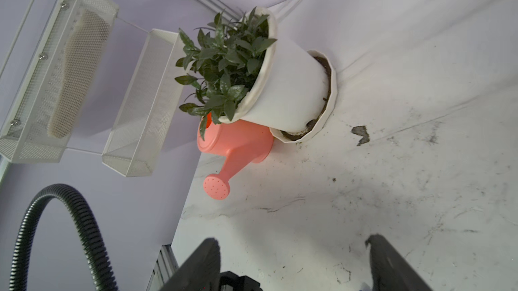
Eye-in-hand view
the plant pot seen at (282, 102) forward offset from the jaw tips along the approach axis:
233 mm
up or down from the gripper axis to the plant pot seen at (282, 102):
down
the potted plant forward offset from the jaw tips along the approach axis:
201 mm
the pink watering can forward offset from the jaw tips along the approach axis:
284 mm
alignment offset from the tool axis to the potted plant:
42 mm to the left, then 6 mm up
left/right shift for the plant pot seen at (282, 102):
14 mm to the left
